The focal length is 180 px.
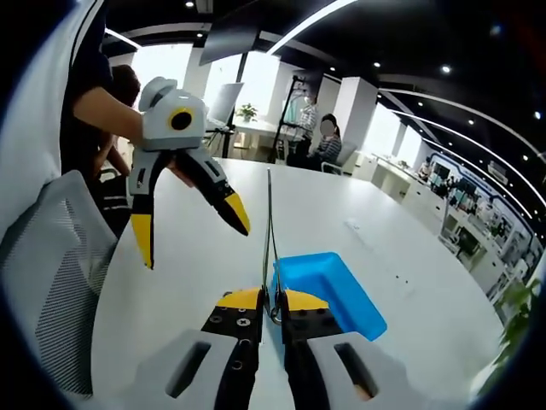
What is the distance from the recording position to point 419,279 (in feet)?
1.119

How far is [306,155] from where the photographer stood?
2347 millimetres

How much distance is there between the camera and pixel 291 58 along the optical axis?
3.196 metres

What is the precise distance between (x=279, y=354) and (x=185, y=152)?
0.899ft

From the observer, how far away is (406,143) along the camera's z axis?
4.564 metres

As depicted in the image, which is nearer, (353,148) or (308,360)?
(308,360)

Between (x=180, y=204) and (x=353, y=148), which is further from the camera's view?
(x=353, y=148)

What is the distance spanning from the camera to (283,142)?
2273mm

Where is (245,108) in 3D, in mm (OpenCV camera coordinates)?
(-501, -1749, 2780)

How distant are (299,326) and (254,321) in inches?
0.78

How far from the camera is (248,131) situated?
211.0 cm

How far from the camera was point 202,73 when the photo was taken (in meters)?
3.038

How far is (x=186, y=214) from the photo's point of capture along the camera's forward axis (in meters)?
0.364

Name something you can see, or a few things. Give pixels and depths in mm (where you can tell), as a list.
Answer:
- tweezers (269, 231)
- container (328, 286): 286 mm

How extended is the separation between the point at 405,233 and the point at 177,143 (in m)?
0.747

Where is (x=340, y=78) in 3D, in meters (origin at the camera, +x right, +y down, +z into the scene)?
(1.751, -3.425, 3.564)

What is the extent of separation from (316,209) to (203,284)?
0.397m
